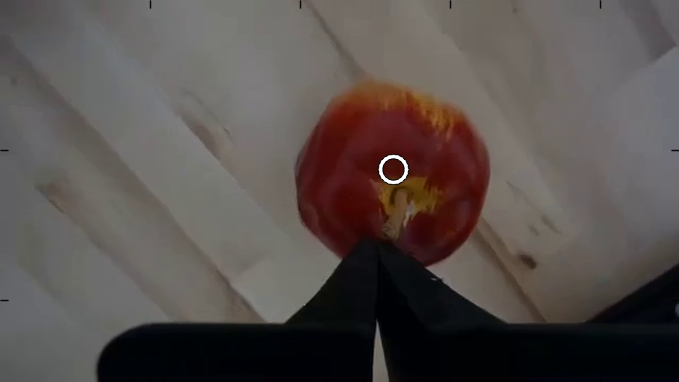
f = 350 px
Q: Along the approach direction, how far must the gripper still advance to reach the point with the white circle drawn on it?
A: 1.3 cm
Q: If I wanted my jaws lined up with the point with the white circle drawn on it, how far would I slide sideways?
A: right by 0.6 cm
